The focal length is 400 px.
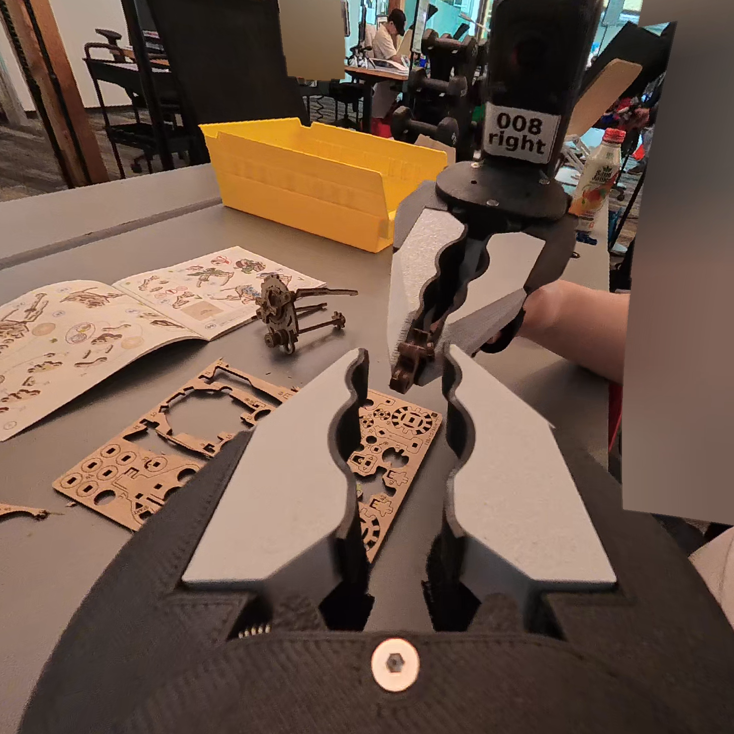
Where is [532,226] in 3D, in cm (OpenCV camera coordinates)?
(8.7, -7.2, 20.1)

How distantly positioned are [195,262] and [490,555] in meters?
0.491

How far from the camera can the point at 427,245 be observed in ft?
0.627

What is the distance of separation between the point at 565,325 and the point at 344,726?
0.322 metres

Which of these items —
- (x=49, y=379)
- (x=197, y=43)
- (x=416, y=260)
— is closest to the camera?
(x=416, y=260)

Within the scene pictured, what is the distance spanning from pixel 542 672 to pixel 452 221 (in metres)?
0.195

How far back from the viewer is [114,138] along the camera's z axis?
89.92 inches

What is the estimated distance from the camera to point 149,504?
0.767 feet

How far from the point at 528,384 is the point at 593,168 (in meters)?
0.658

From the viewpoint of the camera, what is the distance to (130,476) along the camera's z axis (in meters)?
0.249

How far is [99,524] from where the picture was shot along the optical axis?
22.8cm

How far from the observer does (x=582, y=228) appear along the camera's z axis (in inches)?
31.95

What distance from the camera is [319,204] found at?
0.551 meters

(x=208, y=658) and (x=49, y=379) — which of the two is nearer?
(x=208, y=658)

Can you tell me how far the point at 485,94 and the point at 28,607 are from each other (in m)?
0.330

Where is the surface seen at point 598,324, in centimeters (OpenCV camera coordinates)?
(19.0, -3.4, 30.6)

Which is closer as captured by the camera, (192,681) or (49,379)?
(192,681)

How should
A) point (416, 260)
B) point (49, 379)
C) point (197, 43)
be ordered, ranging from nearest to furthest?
1. point (416, 260)
2. point (49, 379)
3. point (197, 43)

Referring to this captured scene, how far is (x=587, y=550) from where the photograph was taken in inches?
2.45

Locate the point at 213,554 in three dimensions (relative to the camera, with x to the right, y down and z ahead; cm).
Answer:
(-2.5, 3.2, 6.9)

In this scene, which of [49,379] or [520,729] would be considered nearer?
[520,729]

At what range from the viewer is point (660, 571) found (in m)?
0.058

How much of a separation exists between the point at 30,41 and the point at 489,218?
10.241 ft
